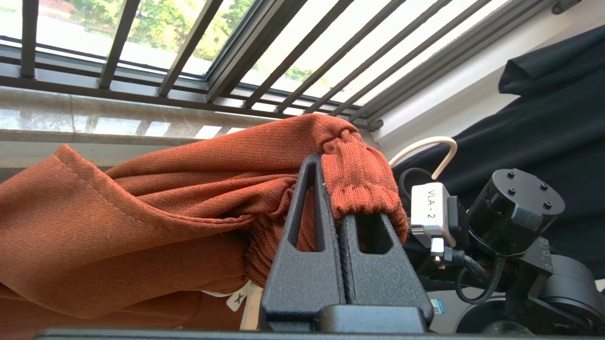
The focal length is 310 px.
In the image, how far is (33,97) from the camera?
64.8 cm

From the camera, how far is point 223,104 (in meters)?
0.903

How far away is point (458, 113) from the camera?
1326mm

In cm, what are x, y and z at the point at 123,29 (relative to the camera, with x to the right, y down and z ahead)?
(-35.6, -28.6, 60.3)

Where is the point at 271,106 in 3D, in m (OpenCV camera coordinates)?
(-0.106, -0.228, 1.036)

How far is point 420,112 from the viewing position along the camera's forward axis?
54.41 inches

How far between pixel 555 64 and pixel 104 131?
3.248 ft

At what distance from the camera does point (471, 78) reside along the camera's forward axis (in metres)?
1.224

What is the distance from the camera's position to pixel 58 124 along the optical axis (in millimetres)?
662

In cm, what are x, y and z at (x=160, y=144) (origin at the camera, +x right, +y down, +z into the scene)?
(-38.2, -7.9, 82.4)

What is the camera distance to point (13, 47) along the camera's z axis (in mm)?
608

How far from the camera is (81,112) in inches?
27.57

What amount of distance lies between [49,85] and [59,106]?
0.051 metres

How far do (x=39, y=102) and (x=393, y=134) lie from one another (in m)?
1.328

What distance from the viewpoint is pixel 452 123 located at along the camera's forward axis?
4.431ft
